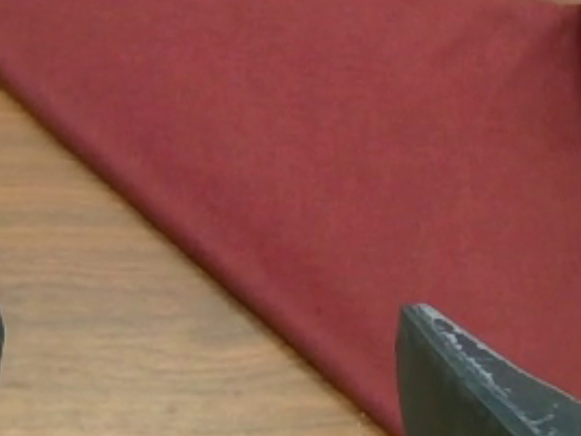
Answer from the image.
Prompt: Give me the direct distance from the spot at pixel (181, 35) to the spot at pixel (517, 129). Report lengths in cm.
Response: 23.4 cm

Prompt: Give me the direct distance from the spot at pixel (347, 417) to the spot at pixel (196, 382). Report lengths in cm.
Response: 8.4 cm

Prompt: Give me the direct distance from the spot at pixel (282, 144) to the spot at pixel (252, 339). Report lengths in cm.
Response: 11.4 cm

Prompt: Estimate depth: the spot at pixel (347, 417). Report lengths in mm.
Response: 441 mm

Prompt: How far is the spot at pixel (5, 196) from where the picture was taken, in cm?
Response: 39.8 cm

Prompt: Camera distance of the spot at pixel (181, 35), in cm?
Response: 47.1 cm

